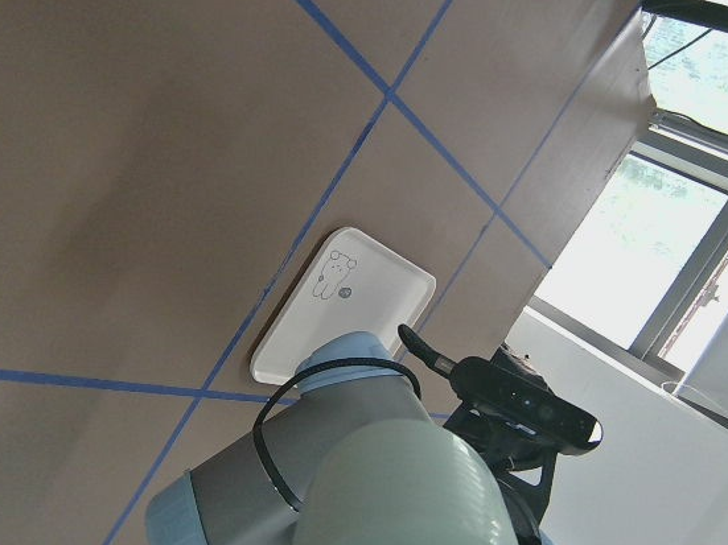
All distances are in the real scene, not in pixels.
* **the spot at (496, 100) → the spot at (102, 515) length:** 709 millimetres.
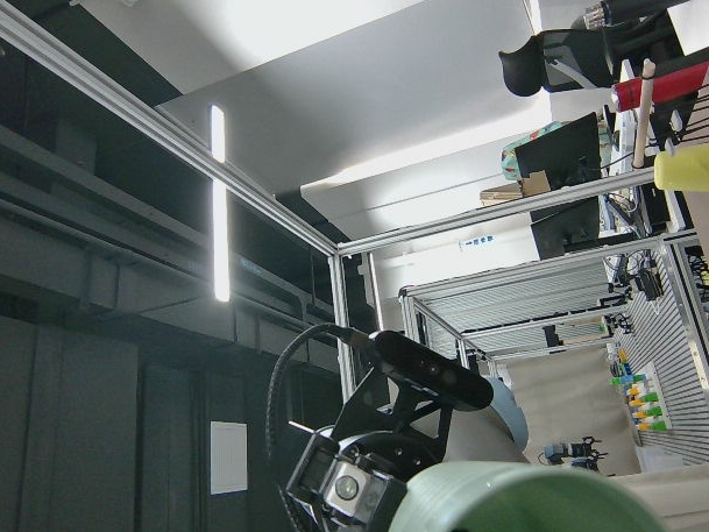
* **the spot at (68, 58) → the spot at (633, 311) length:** 2610 millimetres.
